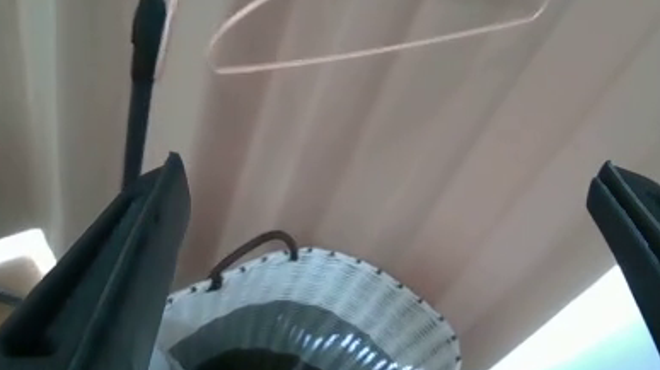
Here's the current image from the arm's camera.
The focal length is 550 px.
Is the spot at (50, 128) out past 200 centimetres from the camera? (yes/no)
no
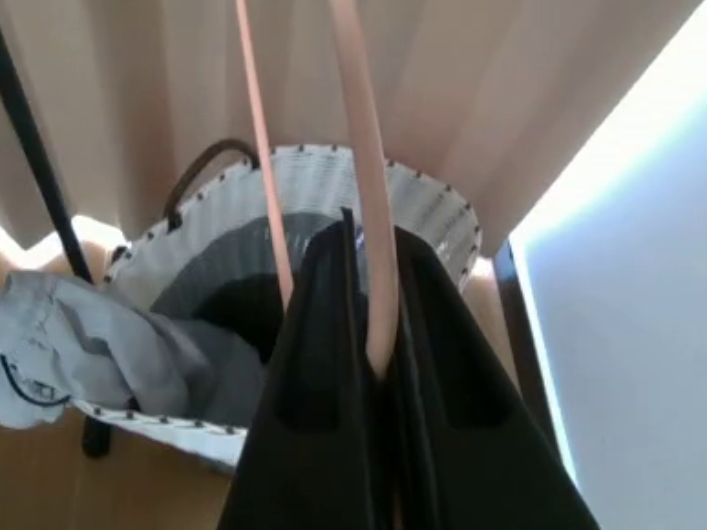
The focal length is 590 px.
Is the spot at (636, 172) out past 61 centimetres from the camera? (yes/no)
yes
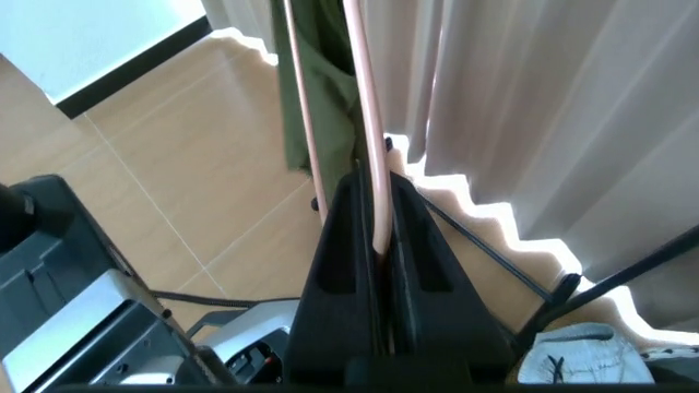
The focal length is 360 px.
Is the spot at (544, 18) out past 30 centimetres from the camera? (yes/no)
yes
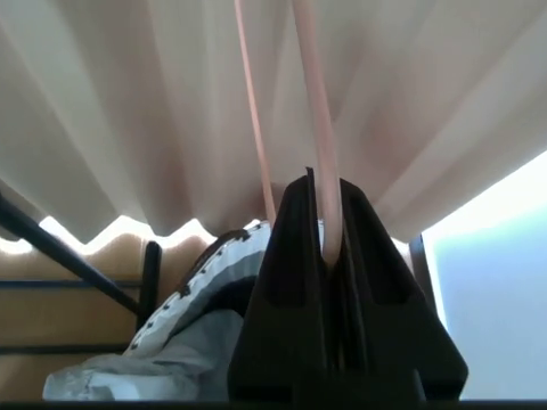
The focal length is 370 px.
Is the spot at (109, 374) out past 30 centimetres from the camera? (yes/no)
yes
